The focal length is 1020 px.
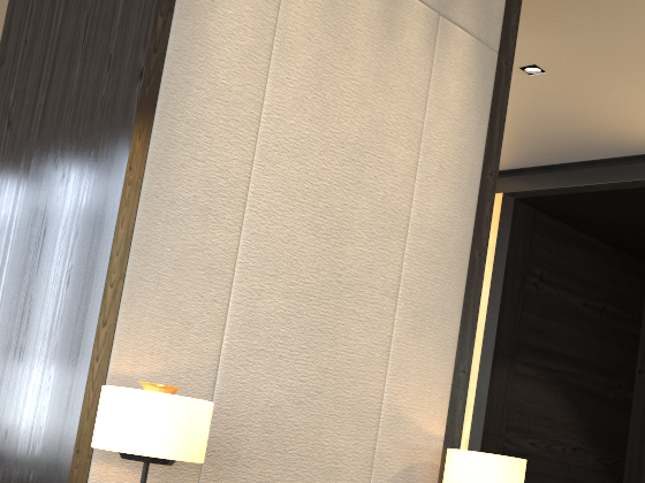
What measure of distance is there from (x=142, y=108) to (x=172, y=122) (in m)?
0.15

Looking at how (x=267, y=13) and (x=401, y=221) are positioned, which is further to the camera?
(x=401, y=221)

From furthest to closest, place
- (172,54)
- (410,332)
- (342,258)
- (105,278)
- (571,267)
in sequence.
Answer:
1. (571,267)
2. (410,332)
3. (342,258)
4. (172,54)
5. (105,278)

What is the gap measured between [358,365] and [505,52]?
1920 millimetres

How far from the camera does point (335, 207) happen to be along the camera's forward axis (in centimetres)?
449

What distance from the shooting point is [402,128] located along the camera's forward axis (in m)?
4.82

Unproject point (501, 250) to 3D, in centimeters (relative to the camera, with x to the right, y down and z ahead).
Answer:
(185, 9, 1046)

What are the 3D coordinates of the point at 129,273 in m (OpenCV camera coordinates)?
(-0.70, 0.12, 3.77)

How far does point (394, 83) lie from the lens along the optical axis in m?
4.79

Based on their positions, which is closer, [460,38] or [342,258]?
[342,258]

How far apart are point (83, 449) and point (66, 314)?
1.70ft

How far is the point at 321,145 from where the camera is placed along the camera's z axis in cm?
445

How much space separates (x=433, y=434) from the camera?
4.88 metres

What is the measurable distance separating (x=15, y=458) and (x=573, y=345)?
27.6 feet

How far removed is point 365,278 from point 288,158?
2.21 ft

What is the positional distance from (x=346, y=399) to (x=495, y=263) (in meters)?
6.22

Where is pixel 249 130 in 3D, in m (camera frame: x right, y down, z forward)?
(-0.29, -0.44, 4.18)

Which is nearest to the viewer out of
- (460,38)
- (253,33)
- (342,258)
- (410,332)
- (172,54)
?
(172,54)

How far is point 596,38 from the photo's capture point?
7283 mm

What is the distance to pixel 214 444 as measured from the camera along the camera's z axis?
3.98 metres

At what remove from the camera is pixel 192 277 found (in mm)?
3953

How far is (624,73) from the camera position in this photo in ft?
25.4

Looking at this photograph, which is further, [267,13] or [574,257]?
[574,257]
